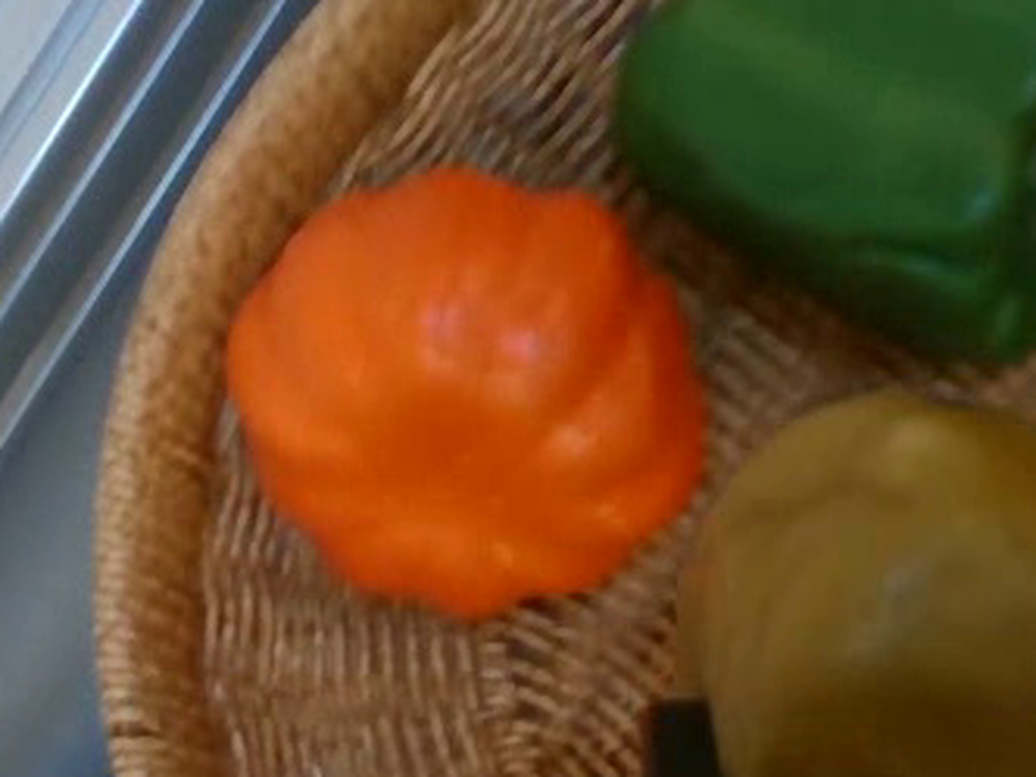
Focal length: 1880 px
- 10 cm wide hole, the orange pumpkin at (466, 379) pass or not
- yes
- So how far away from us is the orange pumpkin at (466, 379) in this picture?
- I'd estimate 31.2 cm.
